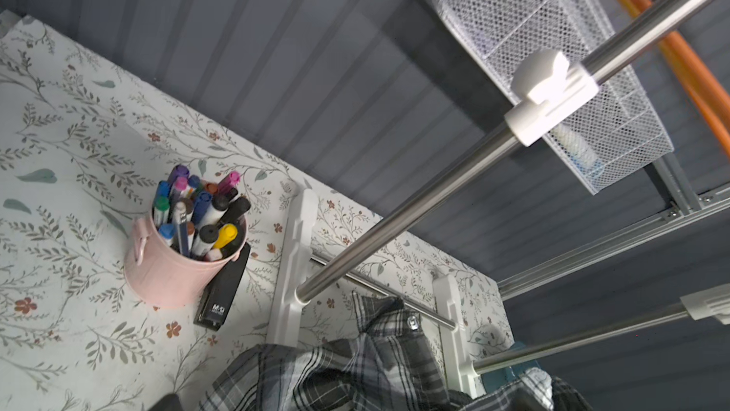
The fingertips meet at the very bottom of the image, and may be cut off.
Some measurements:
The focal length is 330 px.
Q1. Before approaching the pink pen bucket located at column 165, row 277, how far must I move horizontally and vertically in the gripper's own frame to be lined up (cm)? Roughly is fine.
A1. The gripper should go 17 cm to the left and 10 cm down.

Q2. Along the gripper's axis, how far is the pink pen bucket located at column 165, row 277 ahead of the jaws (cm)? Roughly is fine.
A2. Approx. 20 cm.

